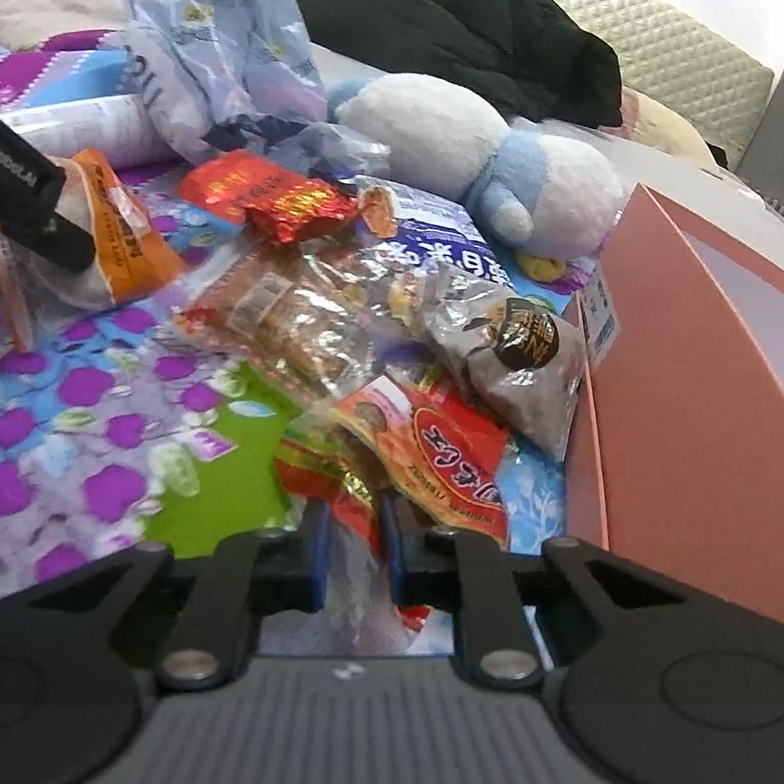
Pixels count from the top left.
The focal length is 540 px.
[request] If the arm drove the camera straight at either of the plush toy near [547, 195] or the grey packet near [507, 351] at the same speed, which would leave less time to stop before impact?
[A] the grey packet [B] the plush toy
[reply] [A]
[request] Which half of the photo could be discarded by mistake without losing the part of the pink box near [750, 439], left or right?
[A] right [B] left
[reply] [B]
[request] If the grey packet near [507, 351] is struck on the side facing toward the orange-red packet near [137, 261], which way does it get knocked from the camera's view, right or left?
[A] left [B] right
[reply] [B]
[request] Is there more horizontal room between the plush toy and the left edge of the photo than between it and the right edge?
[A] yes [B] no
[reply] [A]
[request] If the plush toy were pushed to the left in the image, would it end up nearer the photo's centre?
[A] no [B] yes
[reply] [B]
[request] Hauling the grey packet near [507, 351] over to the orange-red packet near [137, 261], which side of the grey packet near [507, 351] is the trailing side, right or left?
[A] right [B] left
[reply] [A]
